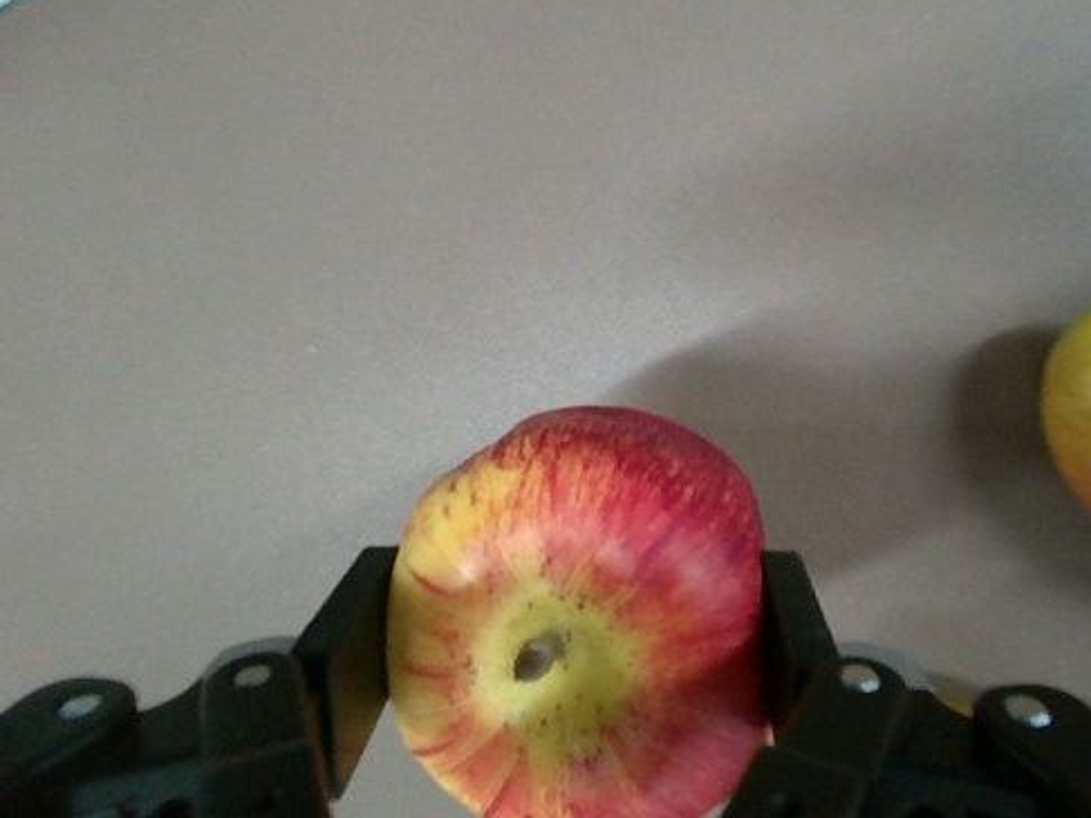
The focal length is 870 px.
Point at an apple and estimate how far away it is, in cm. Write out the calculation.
Position in the image: (574, 588)
Edges: (390, 612), (760, 612)
Span in the image = 760 − 390 = 370 px
Physical span ≈ 6.0 cm
Distance from the camera = focal length × physical span ÷ span in the image = 870 × 6.0 ÷ 370 = 14.1 cm
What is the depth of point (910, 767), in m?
0.101
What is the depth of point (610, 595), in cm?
13.4
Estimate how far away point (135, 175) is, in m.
0.275
